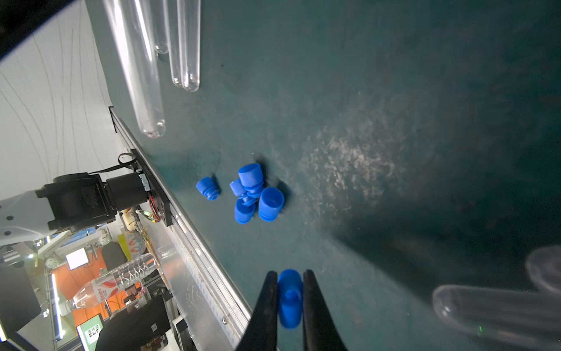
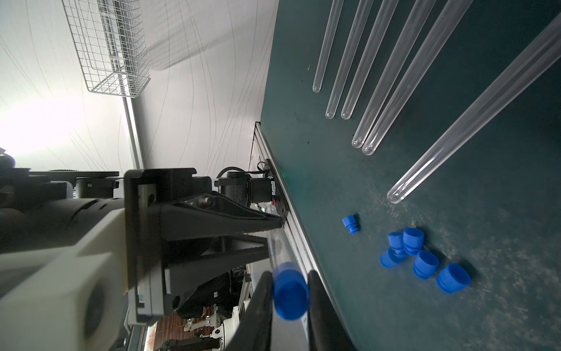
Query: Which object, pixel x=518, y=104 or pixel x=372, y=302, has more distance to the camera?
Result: pixel x=372, y=302
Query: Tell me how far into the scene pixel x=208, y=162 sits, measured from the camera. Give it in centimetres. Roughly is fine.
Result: 76cm
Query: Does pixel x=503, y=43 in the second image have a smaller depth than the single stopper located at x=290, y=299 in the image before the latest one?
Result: no
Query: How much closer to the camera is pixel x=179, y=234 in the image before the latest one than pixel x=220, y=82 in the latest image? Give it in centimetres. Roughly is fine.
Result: 25cm
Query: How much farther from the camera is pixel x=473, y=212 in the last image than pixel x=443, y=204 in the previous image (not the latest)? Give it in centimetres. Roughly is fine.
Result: 7cm
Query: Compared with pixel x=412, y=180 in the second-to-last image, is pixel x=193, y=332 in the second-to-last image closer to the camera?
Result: no
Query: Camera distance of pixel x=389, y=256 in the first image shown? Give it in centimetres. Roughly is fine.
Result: 9cm
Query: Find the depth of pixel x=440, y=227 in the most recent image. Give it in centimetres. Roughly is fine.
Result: 17cm
